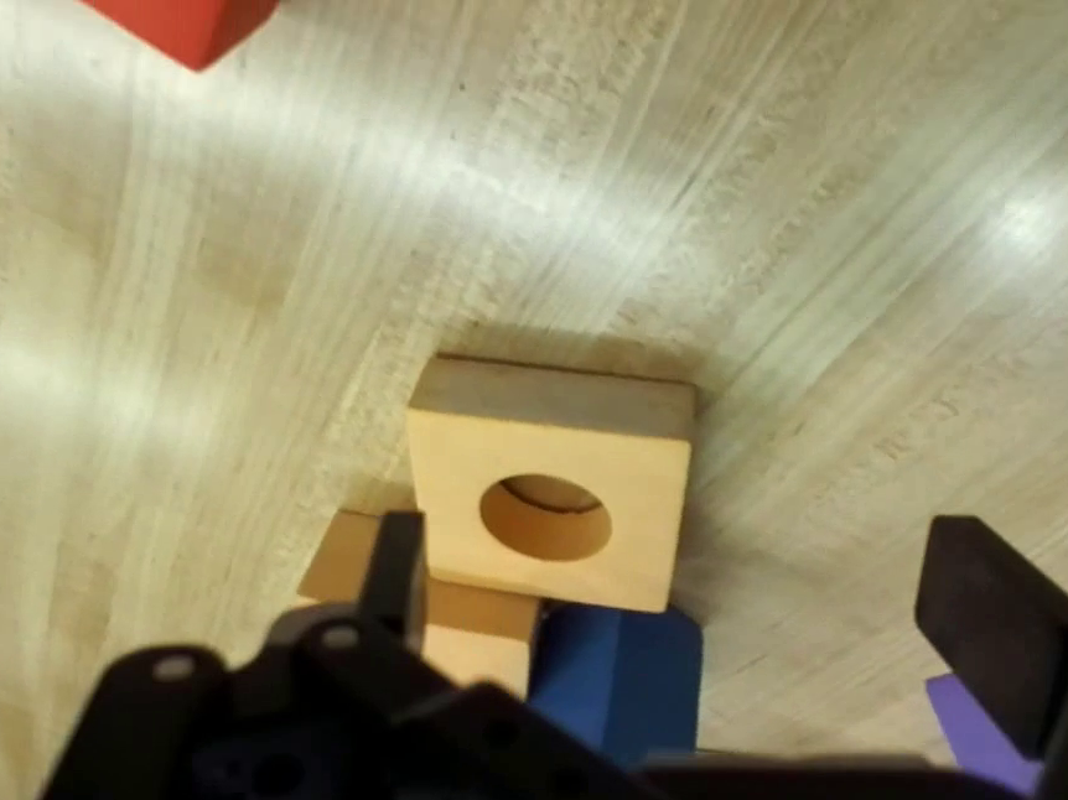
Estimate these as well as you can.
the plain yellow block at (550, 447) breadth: 75 mm
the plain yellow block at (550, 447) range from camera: 237 mm
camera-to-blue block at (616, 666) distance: 278 mm
